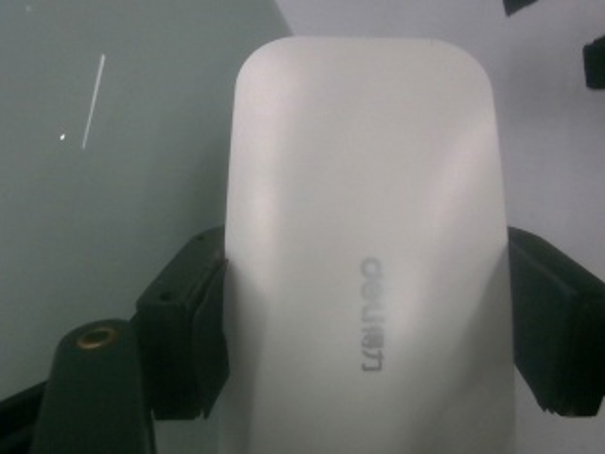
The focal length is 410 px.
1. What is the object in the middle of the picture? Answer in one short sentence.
It is a smooth, pale object with rounded corners and a grey deli logo, but its exact kind is unclear.
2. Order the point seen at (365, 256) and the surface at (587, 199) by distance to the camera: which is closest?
The point seen at (365, 256)
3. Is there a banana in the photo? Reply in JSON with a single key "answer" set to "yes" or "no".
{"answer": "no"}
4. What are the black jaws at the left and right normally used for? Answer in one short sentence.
They are used for gripping and holding things.
